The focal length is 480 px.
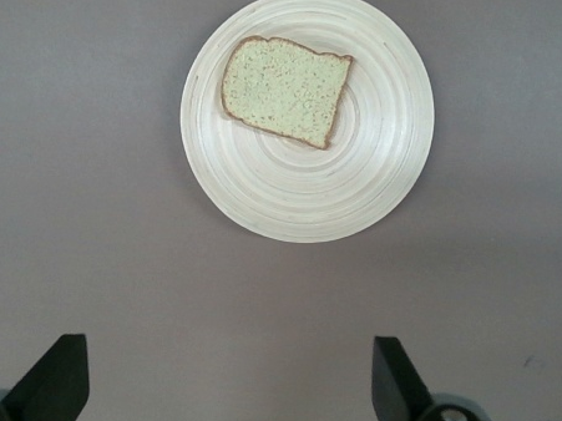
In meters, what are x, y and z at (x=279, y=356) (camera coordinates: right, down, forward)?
(-0.002, 0.198, 0.669)

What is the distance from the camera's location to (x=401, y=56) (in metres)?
0.564

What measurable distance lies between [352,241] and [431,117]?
0.186 metres

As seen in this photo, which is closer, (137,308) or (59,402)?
(59,402)

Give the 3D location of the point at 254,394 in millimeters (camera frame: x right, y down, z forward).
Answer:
(-37, 252, 678)

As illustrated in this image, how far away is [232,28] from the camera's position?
1.826 ft

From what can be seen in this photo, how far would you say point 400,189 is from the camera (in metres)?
0.591

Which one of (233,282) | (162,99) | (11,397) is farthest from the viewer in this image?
(233,282)

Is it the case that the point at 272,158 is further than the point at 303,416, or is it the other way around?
the point at 303,416

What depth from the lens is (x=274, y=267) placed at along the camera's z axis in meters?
0.648

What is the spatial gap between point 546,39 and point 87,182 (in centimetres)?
60.8

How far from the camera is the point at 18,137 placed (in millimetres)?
609

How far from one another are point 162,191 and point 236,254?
0.128 m

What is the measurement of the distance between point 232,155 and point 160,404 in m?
0.365

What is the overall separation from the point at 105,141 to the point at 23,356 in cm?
32.6

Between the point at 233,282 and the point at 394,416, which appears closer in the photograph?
the point at 394,416

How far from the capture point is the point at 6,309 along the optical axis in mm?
653

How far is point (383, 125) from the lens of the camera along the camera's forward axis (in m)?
0.595

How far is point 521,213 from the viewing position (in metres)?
0.635

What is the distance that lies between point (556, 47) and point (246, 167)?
41.2 cm

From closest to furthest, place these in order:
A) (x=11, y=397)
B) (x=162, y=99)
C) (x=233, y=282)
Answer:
1. (x=11, y=397)
2. (x=162, y=99)
3. (x=233, y=282)

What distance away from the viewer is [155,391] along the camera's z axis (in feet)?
2.220

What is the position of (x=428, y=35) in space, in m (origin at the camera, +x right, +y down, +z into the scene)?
(0.183, -0.218, 0.595)
